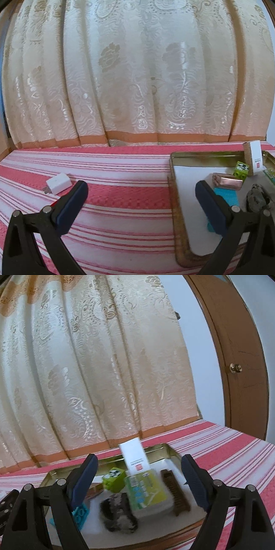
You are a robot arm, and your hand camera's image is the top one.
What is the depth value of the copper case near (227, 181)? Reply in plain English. I'd say 5.9 in.
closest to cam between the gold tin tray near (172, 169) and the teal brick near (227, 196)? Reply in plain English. Looks like the teal brick.
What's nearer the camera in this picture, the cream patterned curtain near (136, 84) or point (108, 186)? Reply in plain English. Point (108, 186) sits closer.
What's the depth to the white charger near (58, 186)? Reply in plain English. Somewhere near 7.9 in.
